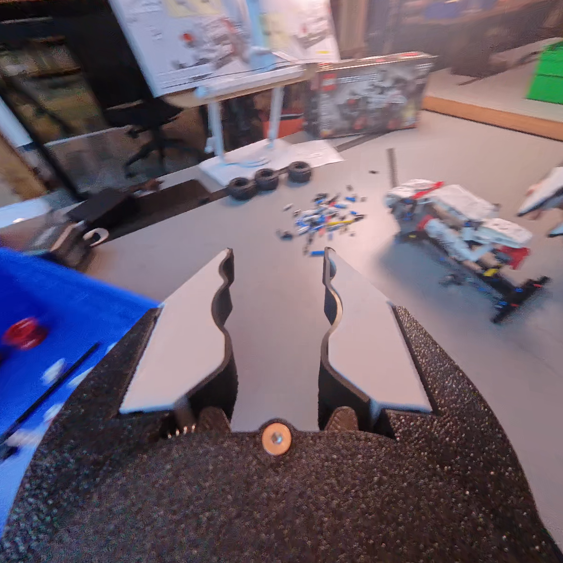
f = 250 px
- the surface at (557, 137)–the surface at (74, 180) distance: 297 cm
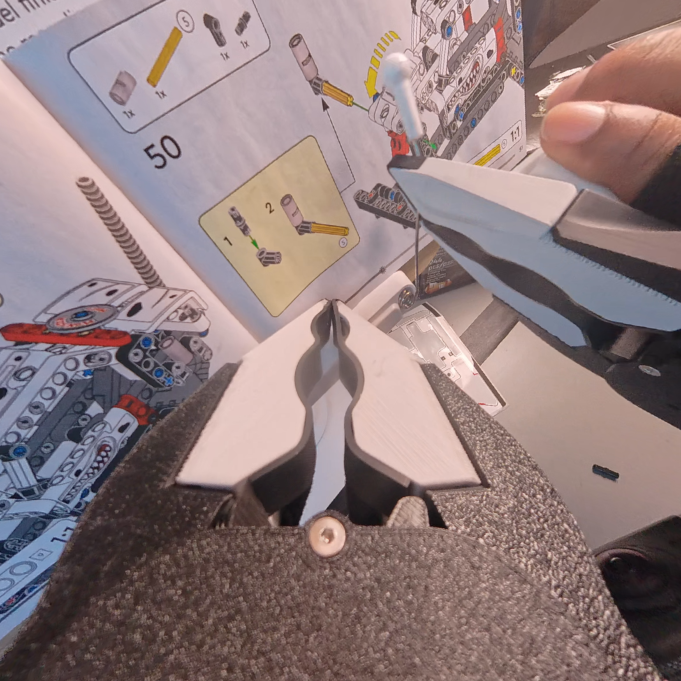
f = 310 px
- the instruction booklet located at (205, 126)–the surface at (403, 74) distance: 8 cm
